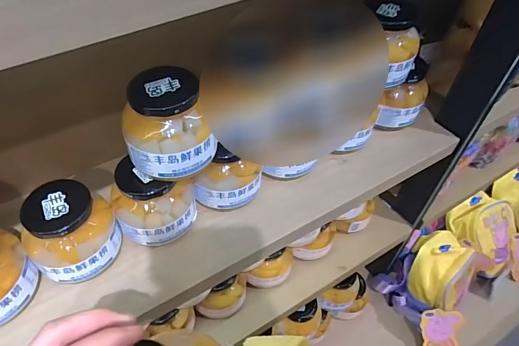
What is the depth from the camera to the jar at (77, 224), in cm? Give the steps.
Edges: (70, 178), (70, 283)
Physical size parallel to the image plane ≈ 10.6 cm
Size in the image = 283 - 178 = 105 px
Focal length ≈ 370 px
Distance from the camera = focal length * physical size / size in the image = 370 * 10.6 / 105 = 37.4 cm
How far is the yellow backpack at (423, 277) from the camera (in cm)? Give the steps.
Edges: (393, 308), (472, 247)
Physical size parallel to the image plane ≈ 20.3 cm
Size in the image = sqrt((472 - 393)^2 + (308 - 247)^2) = 100 px
Distance from the camera = focal length * physical size / size in the image = 370 * 20.3 / 100 = 75.1 cm
